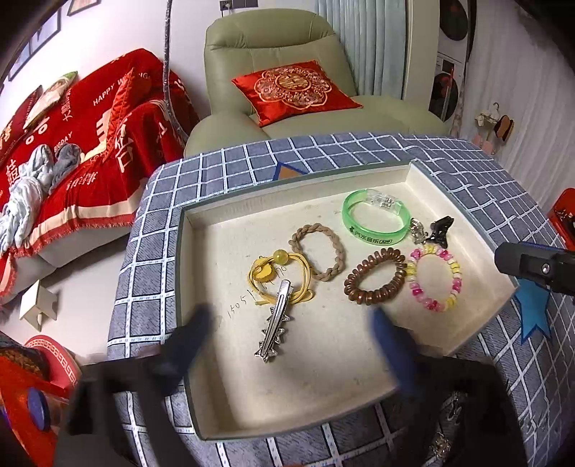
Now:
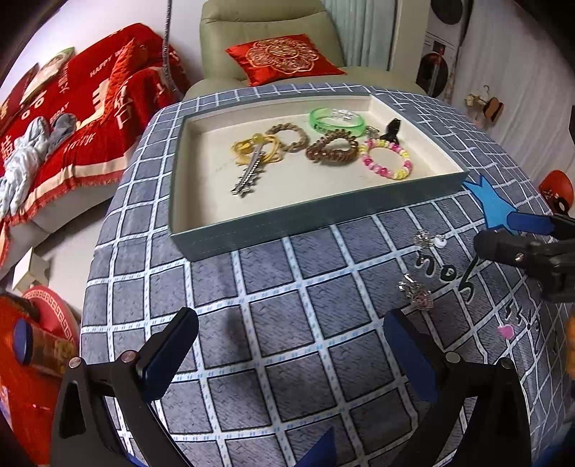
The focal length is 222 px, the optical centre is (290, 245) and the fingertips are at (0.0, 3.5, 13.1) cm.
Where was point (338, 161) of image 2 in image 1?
[384, 300]
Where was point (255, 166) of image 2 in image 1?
[282, 315]
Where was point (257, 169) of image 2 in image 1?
[284, 318]
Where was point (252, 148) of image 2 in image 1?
[274, 273]
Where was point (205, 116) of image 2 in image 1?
[209, 207]
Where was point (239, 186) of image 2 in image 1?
[266, 349]
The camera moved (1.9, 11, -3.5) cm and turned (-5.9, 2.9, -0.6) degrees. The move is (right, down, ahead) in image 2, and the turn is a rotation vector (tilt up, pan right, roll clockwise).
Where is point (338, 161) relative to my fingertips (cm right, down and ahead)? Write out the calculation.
In image 1: (384, 300)
Lens distortion: too large to triangulate
Depth by eye: about 20.3 cm
Right of the camera: about 4.7 cm
Down from the camera: about -8.3 cm
Offset = (right, down, depth) - fingertips = (4.7, -8.3, 20.3) - (0.0, 3.5, 13.1) = (4.7, -11.8, 7.2) cm
Between the fingers? no
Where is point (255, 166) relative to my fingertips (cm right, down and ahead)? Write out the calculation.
In image 1: (282, 315)
Lens distortion: small
Without the rotation = (282, 315) rotated by (5.9, -2.9, 0.6) degrees = (270, 291)
Parallax in y = 291 - 166 = 125 px
Pixels from centre = 291 - 245 = 46 px
Depth = (focal length * move down - pixels from centre * move ahead) / parallax = (222 * 11 - 46 * (-3.5)) / 125 = (2442 - (-161)) / 125 = 2603 / 125 = 20.8 cm
Right of the camera: about -3.4 cm
Down from the camera: about -7.9 cm
Offset = (right, down, depth) - fingertips = (-3.4, -7.9, 20.8) - (0.0, 3.5, 13.1) = (-3.4, -11.4, 7.7) cm
Between the fingers? no
